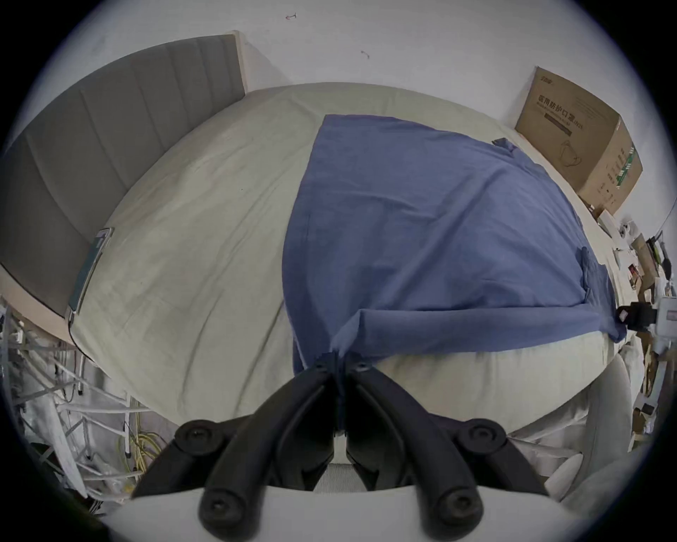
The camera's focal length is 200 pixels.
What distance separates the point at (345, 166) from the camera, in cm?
It's about 24.3 cm away.

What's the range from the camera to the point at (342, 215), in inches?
It's roughly 7.7 in from the lens.

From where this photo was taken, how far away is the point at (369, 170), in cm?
The camera is 23.9 cm from the point at (369, 170).

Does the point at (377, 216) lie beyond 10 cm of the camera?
Yes.

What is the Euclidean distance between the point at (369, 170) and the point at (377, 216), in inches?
Somewhere around 3.4 in.

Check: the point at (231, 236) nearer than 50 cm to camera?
Yes.

